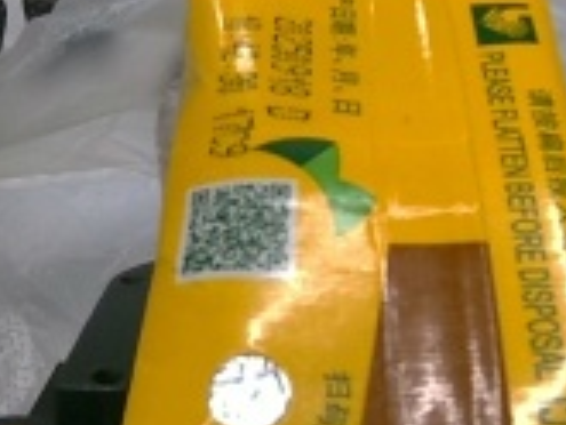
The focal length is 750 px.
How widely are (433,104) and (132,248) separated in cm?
12.3

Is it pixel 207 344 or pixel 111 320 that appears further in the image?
pixel 111 320

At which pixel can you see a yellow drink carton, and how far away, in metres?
(385, 289), 0.071 metres

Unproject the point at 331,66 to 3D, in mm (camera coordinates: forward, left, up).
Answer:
(85, -5, 16)

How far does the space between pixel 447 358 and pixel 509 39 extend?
1.59 inches

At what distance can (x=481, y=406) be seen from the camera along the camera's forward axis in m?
0.07

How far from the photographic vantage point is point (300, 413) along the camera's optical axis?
0.210ft

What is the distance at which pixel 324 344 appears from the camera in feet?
0.22

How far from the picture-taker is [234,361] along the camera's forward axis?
6.6cm

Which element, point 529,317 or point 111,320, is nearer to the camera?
point 529,317

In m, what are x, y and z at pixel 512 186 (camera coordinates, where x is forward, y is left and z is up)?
(0.077, -0.023, 0.002)

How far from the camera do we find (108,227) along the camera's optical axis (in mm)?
193

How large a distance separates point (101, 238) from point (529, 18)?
130 mm

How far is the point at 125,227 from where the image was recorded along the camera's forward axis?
193 millimetres

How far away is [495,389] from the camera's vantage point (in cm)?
6.6

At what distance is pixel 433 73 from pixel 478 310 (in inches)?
1.14

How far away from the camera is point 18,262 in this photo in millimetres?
186
